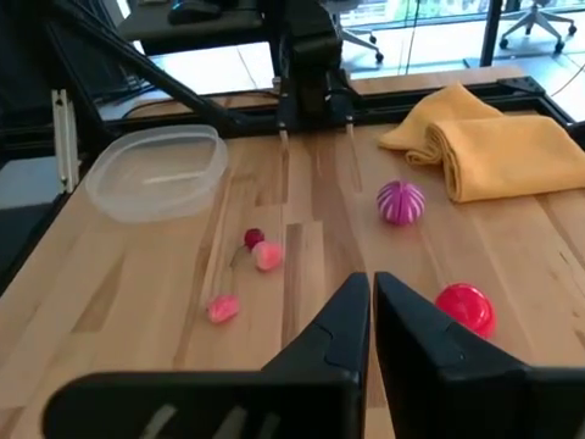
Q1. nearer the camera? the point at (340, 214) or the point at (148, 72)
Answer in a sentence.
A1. Between the point at (148, 72) and the point at (340, 214), the nearer to the camera turns out to be the point at (340, 214).

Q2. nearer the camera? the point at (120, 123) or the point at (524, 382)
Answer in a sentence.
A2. Between the point at (524, 382) and the point at (120, 123), the nearer to the camera turns out to be the point at (524, 382).

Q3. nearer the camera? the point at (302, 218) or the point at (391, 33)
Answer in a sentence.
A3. Between the point at (391, 33) and the point at (302, 218), the nearer to the camera turns out to be the point at (302, 218).

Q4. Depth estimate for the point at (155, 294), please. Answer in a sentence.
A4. The point at (155, 294) is at a depth of 44.1 cm.

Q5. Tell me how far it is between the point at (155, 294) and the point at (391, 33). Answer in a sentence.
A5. Taking depth into account, the point at (155, 294) and the point at (391, 33) are 350.3 cm apart.

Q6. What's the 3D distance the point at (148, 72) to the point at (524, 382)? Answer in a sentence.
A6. The point at (524, 382) lies at a distance from the point at (148, 72) of about 65.8 cm.

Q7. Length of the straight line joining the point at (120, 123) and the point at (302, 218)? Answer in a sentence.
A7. The vector from the point at (120, 123) to the point at (302, 218) has a length of 39.7 cm.

